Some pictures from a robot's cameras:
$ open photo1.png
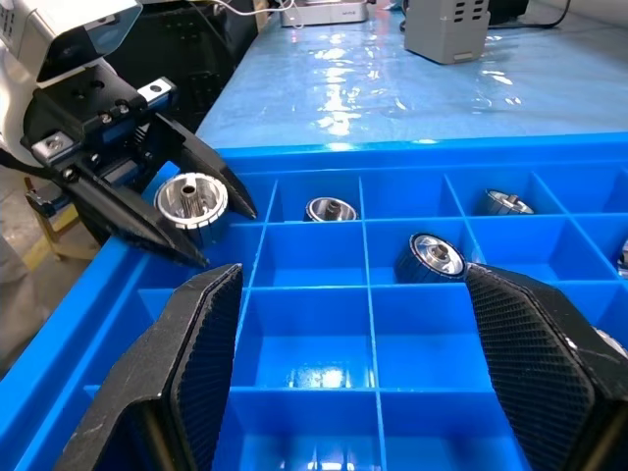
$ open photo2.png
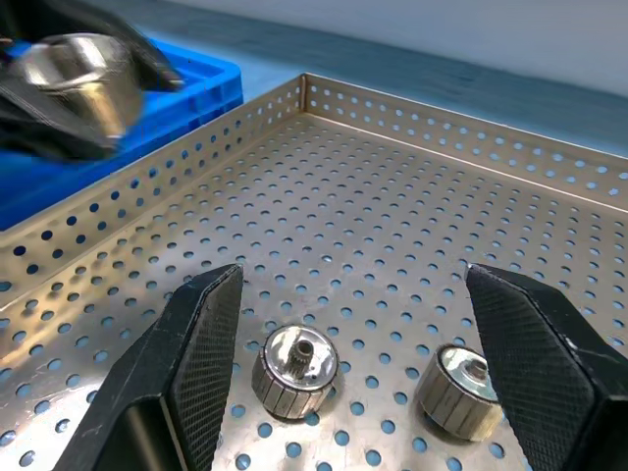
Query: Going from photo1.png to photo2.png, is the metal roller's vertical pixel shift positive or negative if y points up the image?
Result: Negative
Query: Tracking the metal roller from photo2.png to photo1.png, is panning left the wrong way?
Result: No
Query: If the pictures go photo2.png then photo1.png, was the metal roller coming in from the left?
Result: No
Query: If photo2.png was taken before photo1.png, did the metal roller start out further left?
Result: No
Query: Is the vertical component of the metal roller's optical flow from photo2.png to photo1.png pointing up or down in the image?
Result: Up
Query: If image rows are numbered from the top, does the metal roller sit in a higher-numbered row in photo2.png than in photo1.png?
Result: Yes
